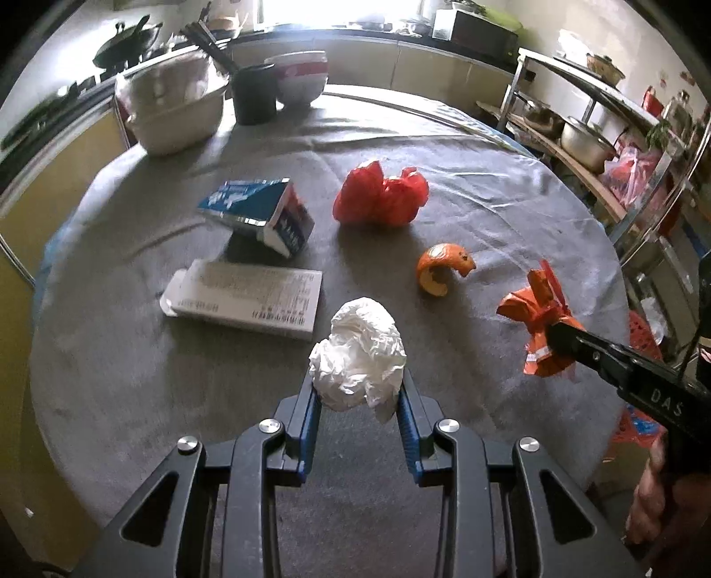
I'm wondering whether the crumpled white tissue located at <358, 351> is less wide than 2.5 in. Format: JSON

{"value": true}

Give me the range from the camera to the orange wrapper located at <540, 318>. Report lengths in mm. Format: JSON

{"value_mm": 153}

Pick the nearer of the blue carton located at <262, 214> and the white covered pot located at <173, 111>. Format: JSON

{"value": "blue carton"}

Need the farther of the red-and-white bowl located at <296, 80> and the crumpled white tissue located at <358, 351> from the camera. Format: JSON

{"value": "red-and-white bowl"}

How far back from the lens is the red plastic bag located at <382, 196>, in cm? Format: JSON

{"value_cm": 20.5}

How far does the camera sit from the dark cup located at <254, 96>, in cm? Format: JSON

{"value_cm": 32.5}

